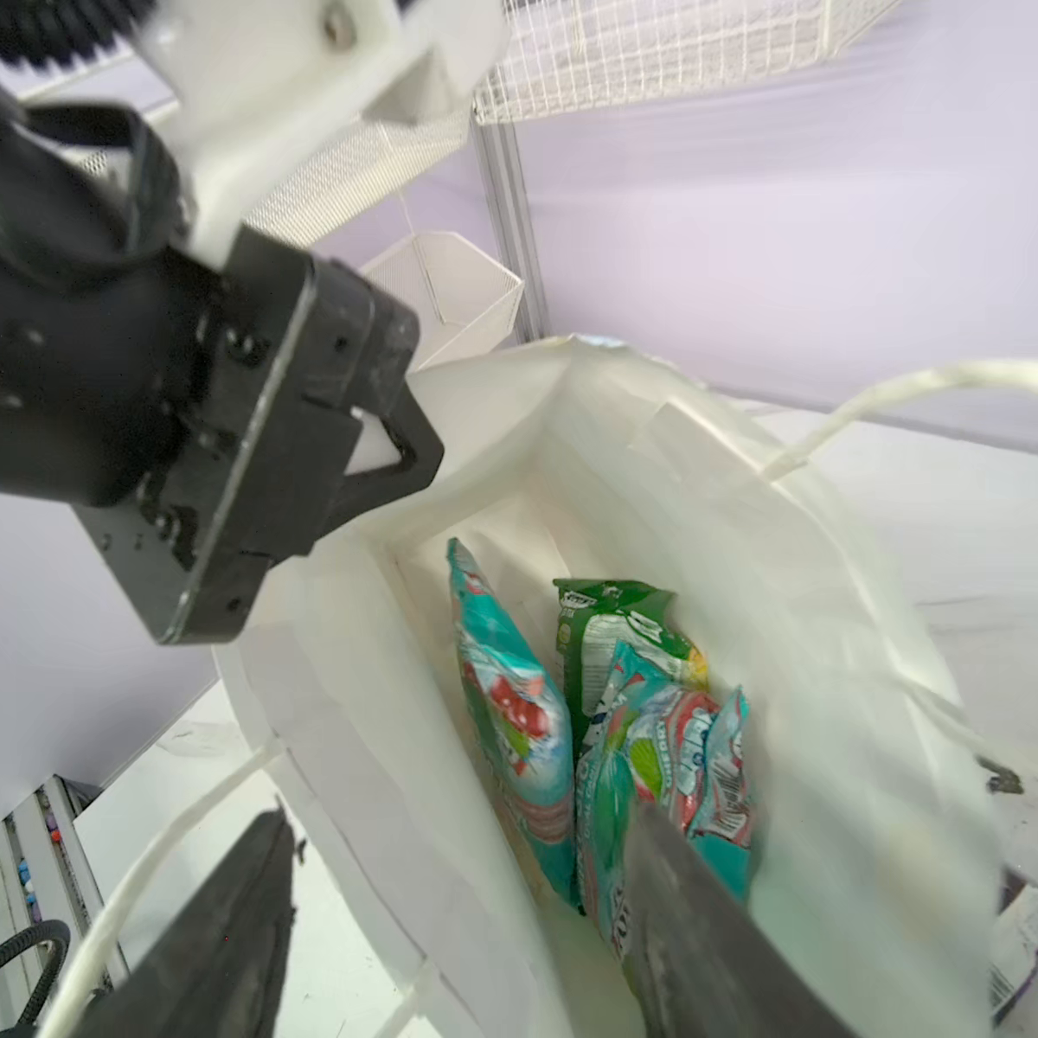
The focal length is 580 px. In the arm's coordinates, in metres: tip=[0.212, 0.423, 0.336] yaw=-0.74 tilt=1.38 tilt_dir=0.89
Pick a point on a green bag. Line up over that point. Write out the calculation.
Green bag: pixel (610, 619)
Spot straight below the gripper: below the image
Offset right in the image: about 0.039 m
Offset up in the image: about 0.138 m
Image right, in the arm's axes = (cos(yaw), sin(yaw)) = (cos(-0.74), sin(-0.74)) = (0.738, -0.674)
Image up, in the arm's axes = (-sin(yaw), cos(yaw)) = (0.674, 0.738)
Move = offset right * image right + offset up * image up = 0.039 * (0.738, -0.674) + 0.138 * (0.674, 0.738) = (0.122, 0.076) m
Target = tip + move = (0.212, 0.423) + (0.122, 0.076) = (0.334, 0.499) m
Distance to move = sqrt(0.122^2 + 0.076^2) = 0.144 m
Already lined up (within 0.02 m)? 0.144 >= 0.02, so no
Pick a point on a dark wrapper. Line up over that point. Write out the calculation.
Dark wrapper: pixel (1032, 944)
Spot straight below the gripper: below the image
Offset right in the image: about 0.196 m
Offset up in the image: about 0.051 m
Image right, in the arm's axes = (cos(yaw), sin(yaw)) = (cos(-0.74), sin(-0.74)) = (0.738, -0.674)
Image up, in the arm's axes = (-sin(yaw), cos(yaw)) = (0.674, 0.738)
Move = offset right * image right + offset up * image up = 0.196 * (0.738, -0.674) + 0.051 * (0.674, 0.738) = (0.179, -0.094) m
Target = tip + move = (0.212, 0.423) + (0.179, -0.094) = (0.391, 0.329) m
Distance to move = sqrt(0.179^2 + (-0.094)^2) = 0.202 m
Already lined up (within 0.02 m)? 0.202 >= 0.02, so no
